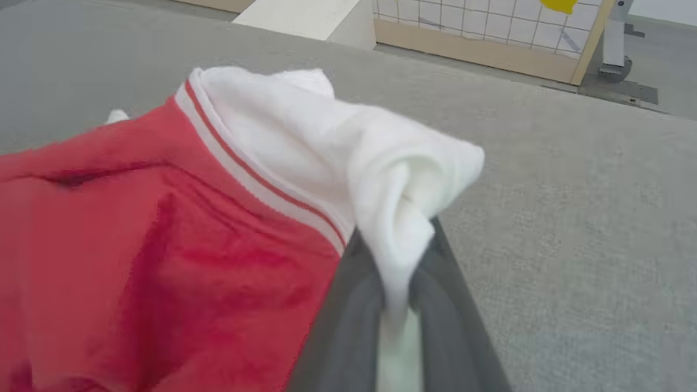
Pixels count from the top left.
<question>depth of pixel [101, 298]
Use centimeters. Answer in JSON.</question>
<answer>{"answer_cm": 15.9}</answer>
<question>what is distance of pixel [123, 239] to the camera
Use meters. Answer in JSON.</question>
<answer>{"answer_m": 0.168}</answer>
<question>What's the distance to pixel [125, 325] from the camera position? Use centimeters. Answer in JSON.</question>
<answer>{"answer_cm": 16.2}</answer>
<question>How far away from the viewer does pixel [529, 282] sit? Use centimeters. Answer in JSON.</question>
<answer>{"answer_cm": 20.3}</answer>
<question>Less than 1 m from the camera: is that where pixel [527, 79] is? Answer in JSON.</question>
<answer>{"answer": true}</answer>
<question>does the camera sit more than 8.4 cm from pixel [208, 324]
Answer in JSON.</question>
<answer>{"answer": true}</answer>
